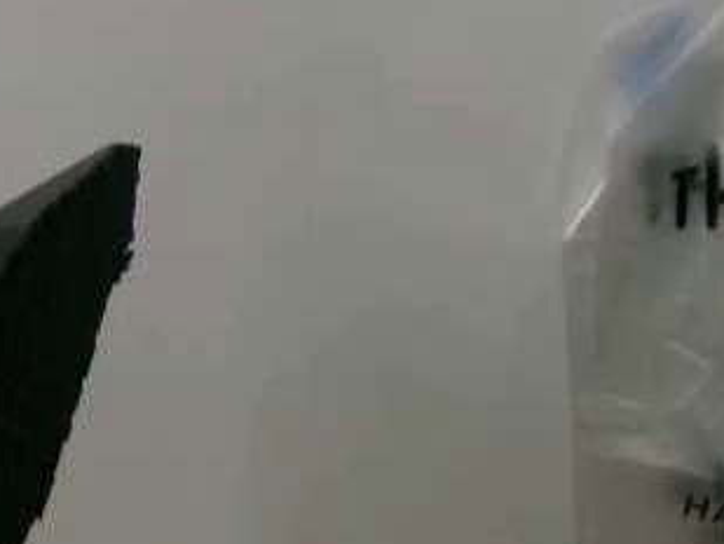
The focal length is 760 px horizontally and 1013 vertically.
### From where this photo was taken, how far away is the surface at [551, 104] (cm)?
44.5 centimetres.

### Less than 30 centimetres from the camera: is that where the surface at [364, 235] is? Yes or no?
No.

### distance camera the bag at [704, 404]
Answer in cm.
44.7 centimetres.

### Estimate how far the bag at [704, 404] lies from the surface at [223, 78] in the physical scene. Answer in cm.
31.6 centimetres.

### how far away is the surface at [715, 451] from the camera in this shot
Answer in cm.
44.8 centimetres.

### I want to know how far the surface at [638, 184] is from the camera. Answer in cm.
44.3 centimetres.

